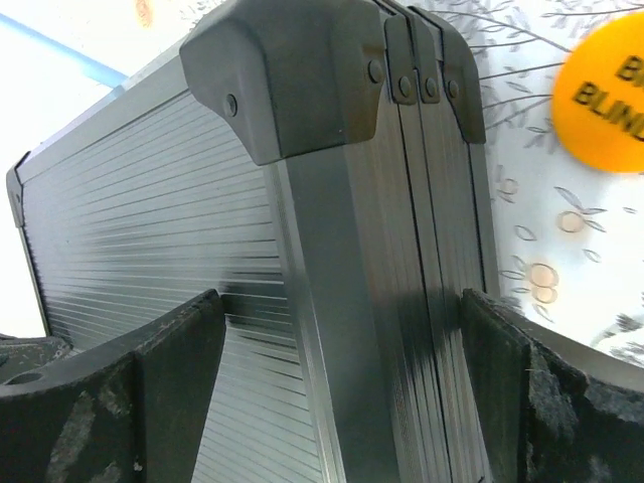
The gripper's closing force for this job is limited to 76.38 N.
What depth does the camera see the point at (475, 237) at? Answer in inches. Reply in plain English. -> It's about 6.2 inches away.
how far away is the orange BIG BLIND disc at (642, 91) from the camera in this shot
Answer in inches. Reply in plain English. -> Roughly 5.2 inches from the viewpoint.
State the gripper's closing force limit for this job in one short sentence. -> The closing force limit is 76.38 N.
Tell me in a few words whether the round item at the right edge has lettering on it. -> Yes, it has dark lettering.
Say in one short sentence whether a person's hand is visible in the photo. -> No, there is no person's hand visible.
Please report the distance between the lens and the point at (202, 245). Answer in inches. Reply in plain English. -> Maybe 6.2 inches.
Please identify which of the point at (205, 436) and the point at (191, 338) is nearest the camera. Reply in plain English. -> The point at (191, 338) is nearer the lens.
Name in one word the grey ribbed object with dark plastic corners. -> Case
